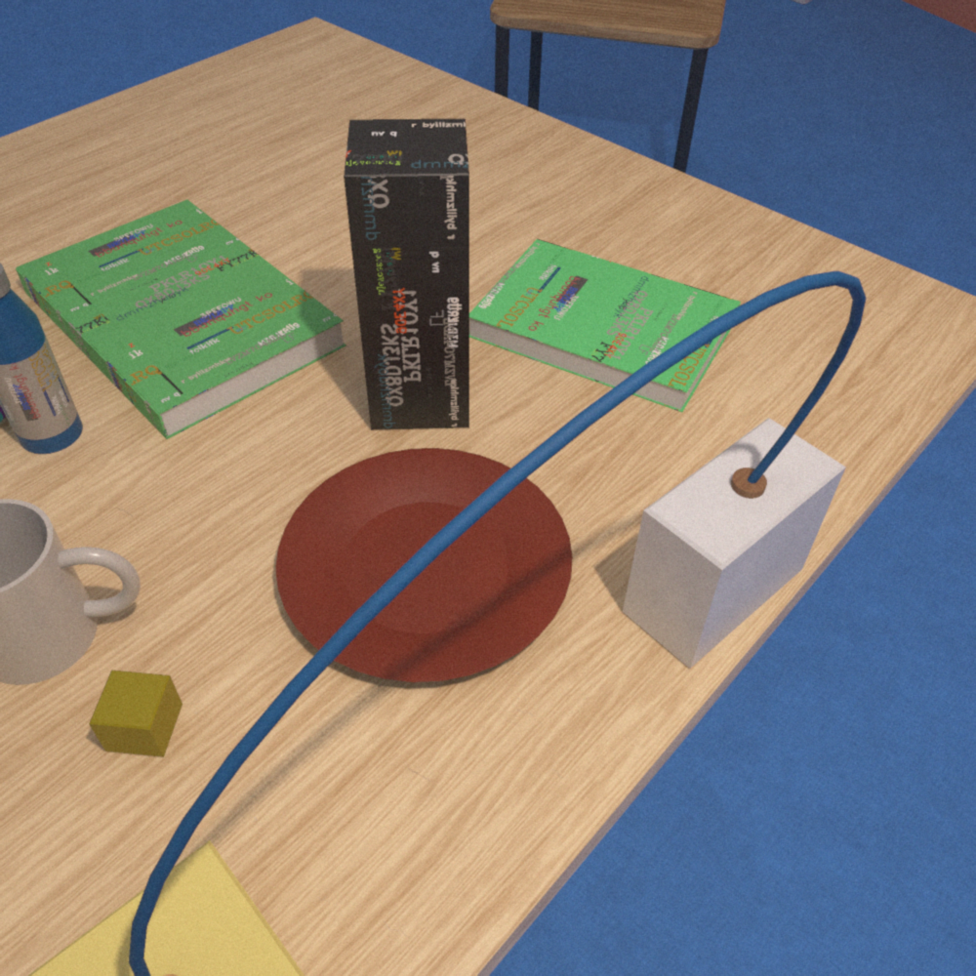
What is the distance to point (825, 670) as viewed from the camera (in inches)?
53.52

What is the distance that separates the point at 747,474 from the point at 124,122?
2.694 ft

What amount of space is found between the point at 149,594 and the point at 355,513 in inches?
5.54

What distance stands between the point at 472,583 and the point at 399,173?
25.4cm

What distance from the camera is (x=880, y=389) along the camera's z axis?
29.25 inches

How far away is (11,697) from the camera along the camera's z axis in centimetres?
55.0

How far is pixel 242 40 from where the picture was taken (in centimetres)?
276.8

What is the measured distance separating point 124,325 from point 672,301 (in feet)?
1.449

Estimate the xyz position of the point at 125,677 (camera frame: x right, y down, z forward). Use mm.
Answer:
(-201, 105, 522)

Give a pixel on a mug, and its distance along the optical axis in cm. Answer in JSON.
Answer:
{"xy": [48, 596], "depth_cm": 52.4}

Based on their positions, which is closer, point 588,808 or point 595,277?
point 588,808

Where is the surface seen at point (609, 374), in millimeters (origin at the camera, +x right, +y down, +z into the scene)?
(94, -88, 734)

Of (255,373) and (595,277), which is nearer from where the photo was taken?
(255,373)

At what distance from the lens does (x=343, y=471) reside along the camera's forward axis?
2.144 ft

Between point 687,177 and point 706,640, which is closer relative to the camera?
point 706,640

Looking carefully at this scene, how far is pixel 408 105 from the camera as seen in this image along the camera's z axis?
105.3cm

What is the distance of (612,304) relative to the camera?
0.778m

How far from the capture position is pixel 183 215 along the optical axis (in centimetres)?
85.0

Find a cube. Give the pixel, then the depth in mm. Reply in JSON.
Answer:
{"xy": [137, 713], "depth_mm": 507}
